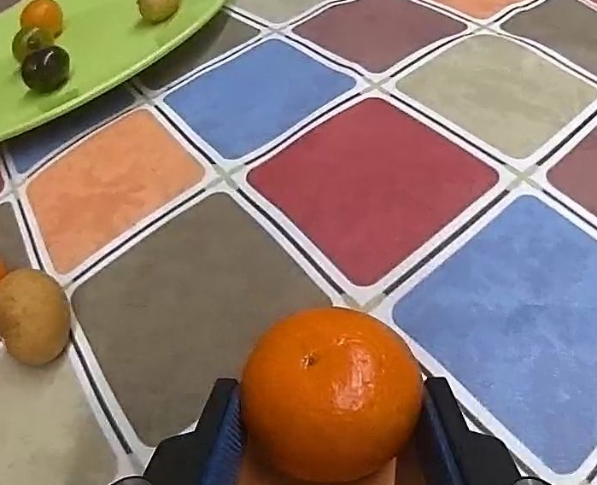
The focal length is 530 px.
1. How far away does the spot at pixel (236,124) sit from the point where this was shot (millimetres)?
207
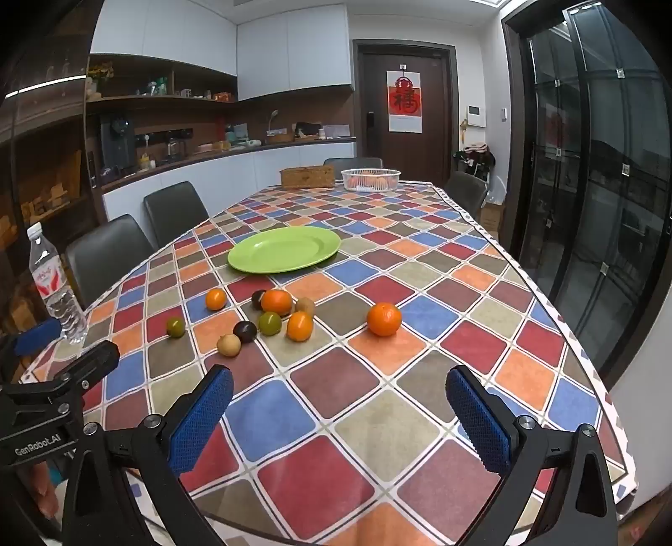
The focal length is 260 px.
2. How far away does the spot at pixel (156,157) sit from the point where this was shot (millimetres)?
1272
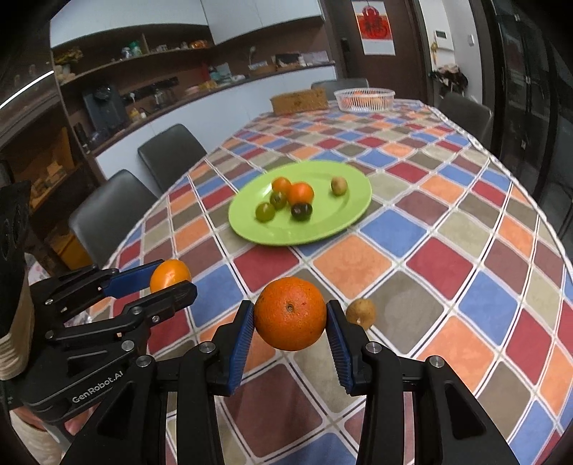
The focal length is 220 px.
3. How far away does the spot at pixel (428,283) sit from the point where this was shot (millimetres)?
190
